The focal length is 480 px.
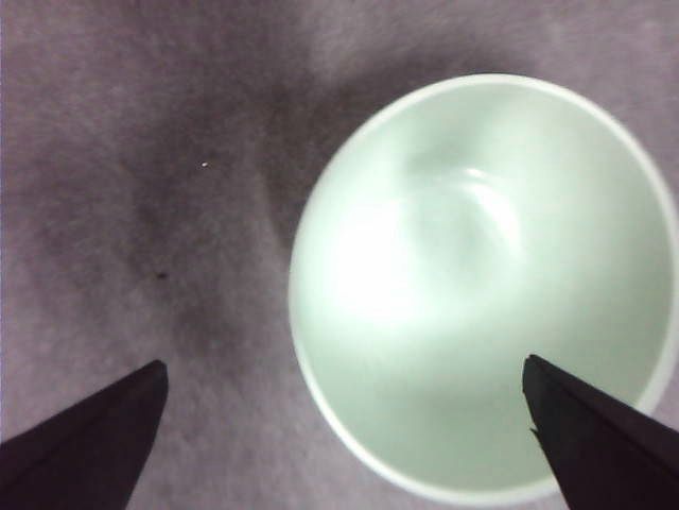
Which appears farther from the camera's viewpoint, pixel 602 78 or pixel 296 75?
pixel 602 78

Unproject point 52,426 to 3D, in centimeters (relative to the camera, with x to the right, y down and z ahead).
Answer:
(-5.5, 3.2, 8.9)

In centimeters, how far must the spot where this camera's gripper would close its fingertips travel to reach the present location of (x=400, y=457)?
5.3

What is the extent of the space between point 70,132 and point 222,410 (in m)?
0.124

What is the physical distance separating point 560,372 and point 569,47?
168 millimetres

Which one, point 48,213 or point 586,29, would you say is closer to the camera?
point 48,213

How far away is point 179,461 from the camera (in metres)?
0.197

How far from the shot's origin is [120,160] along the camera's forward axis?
0.188 m

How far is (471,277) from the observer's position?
0.209 meters

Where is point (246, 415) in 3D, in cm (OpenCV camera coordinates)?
(-4.2, 6.7, 20.1)

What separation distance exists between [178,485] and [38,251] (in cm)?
10.8

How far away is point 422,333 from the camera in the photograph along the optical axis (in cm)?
20.2

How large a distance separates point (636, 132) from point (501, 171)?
8.0 cm

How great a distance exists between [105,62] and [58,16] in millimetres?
24

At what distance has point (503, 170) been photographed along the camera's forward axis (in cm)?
19.5

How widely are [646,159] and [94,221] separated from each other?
0.661ft

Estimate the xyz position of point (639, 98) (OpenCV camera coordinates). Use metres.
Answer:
(0.134, -0.073, 0.223)

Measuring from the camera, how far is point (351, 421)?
156mm

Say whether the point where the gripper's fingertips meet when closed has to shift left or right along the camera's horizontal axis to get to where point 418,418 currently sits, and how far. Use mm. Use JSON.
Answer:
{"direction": "right", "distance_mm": 25}

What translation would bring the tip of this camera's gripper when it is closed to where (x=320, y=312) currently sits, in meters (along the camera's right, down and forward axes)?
(-0.010, -0.010, 0.046)

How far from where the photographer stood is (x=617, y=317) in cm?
18.6

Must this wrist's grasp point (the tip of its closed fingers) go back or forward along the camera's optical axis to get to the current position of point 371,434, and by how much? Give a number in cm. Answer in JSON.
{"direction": "forward", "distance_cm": 3.5}

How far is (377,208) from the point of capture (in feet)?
0.637

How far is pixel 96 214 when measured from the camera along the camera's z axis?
188 millimetres
